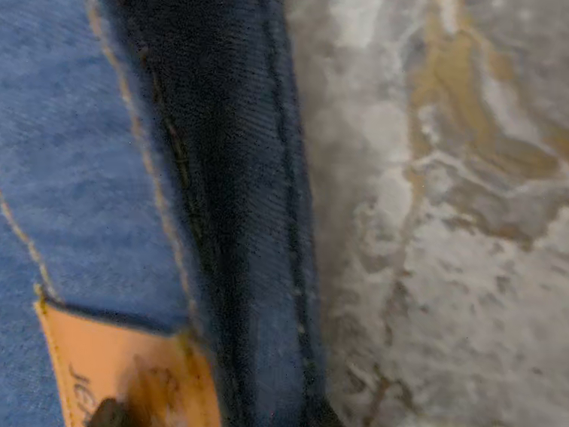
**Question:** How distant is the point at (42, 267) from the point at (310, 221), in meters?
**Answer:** roughly 0.056 m

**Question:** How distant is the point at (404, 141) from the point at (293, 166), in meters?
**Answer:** roughly 0.018 m

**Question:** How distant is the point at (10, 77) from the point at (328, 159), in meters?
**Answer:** roughly 0.058 m

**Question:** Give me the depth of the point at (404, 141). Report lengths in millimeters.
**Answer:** 83 mm.

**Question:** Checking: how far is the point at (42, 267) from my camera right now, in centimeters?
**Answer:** The camera is 10.1 cm from the point at (42, 267).

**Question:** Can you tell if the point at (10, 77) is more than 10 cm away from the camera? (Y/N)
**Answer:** N

